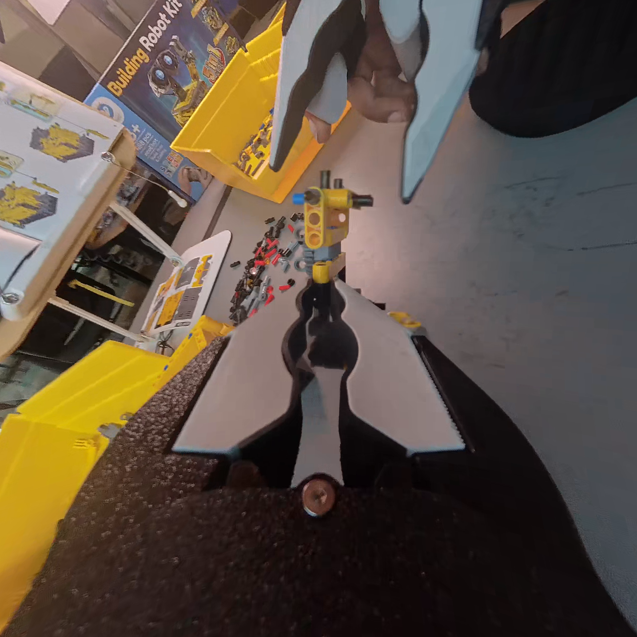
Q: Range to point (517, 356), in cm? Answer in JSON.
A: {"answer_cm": 14.8}
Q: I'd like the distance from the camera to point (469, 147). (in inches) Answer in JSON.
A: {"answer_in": 8.9}
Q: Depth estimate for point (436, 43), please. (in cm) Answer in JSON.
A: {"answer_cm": 12.3}
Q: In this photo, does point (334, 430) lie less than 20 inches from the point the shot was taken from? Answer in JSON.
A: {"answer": true}
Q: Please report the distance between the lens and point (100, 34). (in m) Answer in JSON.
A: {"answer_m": 0.506}
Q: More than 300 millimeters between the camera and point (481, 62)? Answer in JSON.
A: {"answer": false}
